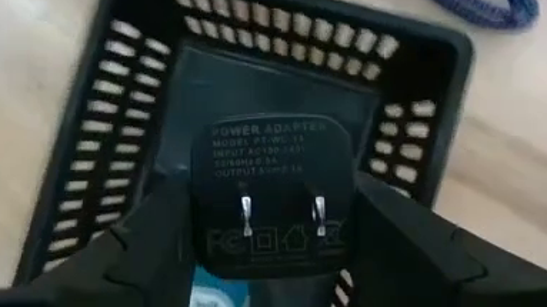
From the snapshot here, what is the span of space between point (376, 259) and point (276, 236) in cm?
1.8

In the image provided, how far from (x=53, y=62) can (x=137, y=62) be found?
54mm

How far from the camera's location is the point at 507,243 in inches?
7.29

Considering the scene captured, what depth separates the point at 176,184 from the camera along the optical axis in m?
0.094

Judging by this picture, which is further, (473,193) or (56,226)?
(473,193)

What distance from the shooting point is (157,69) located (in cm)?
18.5

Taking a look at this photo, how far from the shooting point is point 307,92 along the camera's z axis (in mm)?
189

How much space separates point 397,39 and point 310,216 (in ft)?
0.252

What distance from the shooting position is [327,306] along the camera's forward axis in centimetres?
18.8

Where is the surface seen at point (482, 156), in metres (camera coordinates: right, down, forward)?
(0.079, 0.001, 0.185)

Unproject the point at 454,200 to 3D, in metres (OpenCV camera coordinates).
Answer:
(0.069, 0.018, 0.186)

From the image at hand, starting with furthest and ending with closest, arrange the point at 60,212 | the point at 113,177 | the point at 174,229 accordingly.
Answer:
1. the point at 113,177
2. the point at 60,212
3. the point at 174,229

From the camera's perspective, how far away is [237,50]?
188 mm

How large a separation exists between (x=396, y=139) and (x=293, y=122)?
0.089m

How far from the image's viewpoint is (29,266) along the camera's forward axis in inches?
5.71

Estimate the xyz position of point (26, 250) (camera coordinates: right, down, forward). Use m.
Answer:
(-0.080, 0.031, 0.146)

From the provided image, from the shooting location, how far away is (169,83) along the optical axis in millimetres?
192

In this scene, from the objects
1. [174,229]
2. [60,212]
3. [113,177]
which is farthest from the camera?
[113,177]

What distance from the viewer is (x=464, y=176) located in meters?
0.186

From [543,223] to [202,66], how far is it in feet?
0.476

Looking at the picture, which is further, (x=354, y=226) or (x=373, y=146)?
(x=373, y=146)

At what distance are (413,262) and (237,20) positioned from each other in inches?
4.35

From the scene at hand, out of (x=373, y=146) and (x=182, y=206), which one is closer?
(x=182, y=206)
